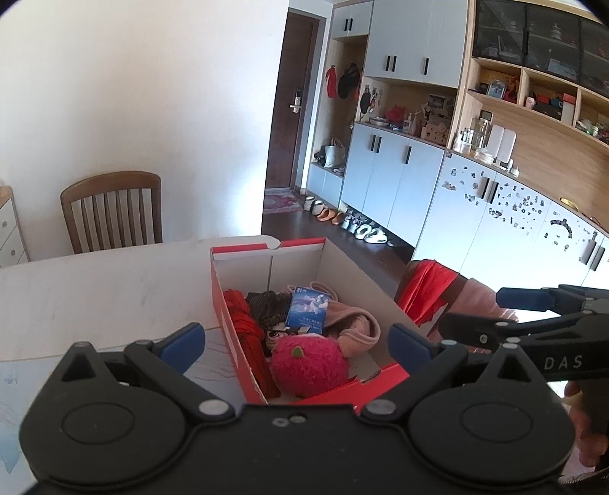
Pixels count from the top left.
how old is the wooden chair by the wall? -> Can't tell the chair's age from a photo.
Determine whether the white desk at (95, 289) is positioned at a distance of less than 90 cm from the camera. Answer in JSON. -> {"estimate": true}
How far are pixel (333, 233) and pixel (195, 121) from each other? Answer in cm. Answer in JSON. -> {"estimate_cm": 168.2}
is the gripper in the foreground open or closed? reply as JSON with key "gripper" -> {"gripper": "open"}
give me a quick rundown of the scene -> Indoor room with a pale table, and on it an open red and white box holding fabric items, a fuzzy pink round thing and a blue packet. A wooden chair stands behind the table, and white cabinets with shelves run along the right side toward a dark door, with shoes on the floor near it. Black gripper parts fill the foreground, and a second black device held by a hand is at the right.
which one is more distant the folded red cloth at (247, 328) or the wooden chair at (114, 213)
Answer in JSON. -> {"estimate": "wooden chair"}
